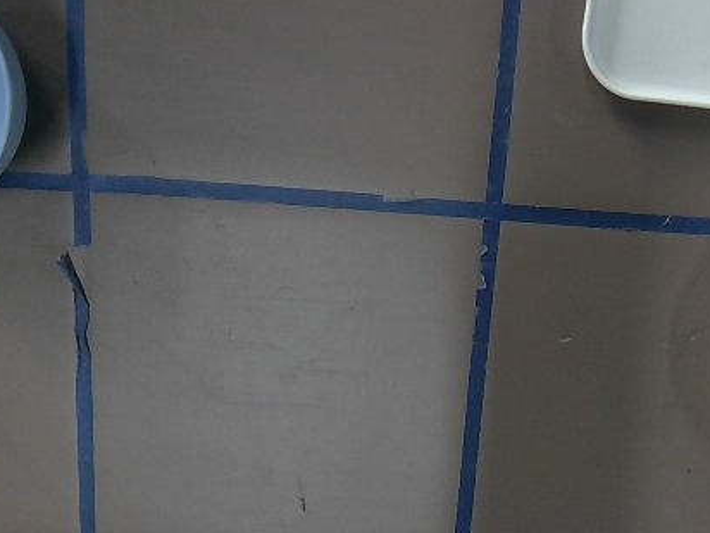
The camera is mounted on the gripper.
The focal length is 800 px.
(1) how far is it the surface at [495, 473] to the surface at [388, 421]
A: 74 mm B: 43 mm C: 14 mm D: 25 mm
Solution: A
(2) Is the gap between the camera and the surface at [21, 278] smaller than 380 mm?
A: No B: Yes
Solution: A
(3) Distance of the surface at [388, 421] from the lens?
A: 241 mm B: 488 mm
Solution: B
